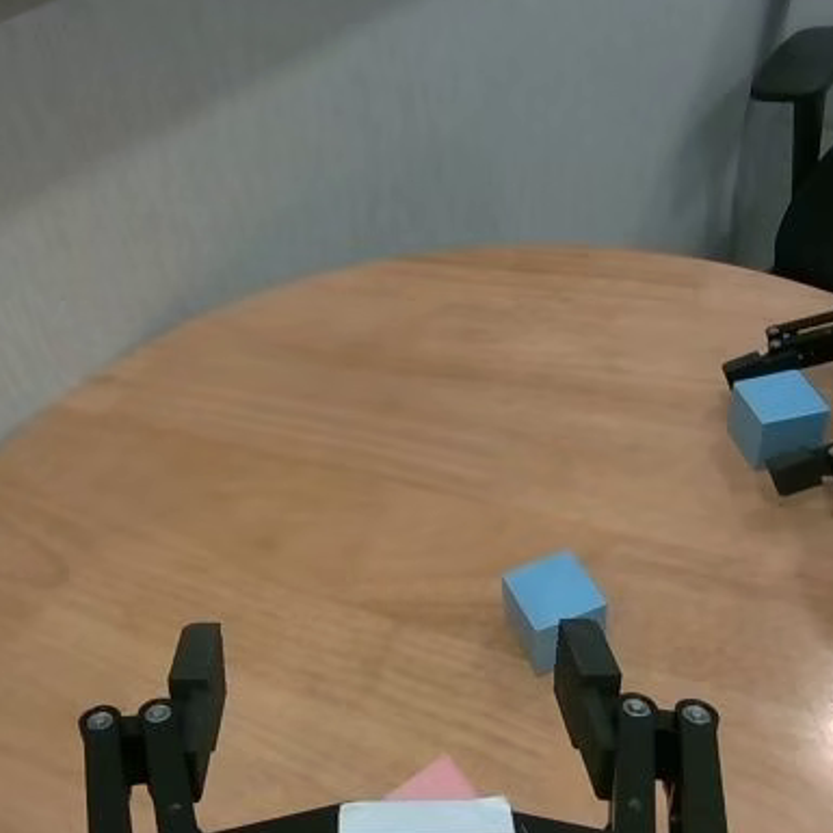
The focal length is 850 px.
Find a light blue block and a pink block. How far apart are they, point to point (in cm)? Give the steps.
Light blue block: pixel (550, 589), depth ≈ 32.7 cm
Pink block: pixel (440, 782), depth ≈ 27.7 cm
Gap across the image ≈ 7.2 cm
Depth gap = 32.7 - 27.7 = 5.0 cm
Total distance = √(gap across the image² + depth gap²) = √(7.2² + 5.0²) = 8.8 cm
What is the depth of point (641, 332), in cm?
48.0
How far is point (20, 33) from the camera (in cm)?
44.3
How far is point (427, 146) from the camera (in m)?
0.733
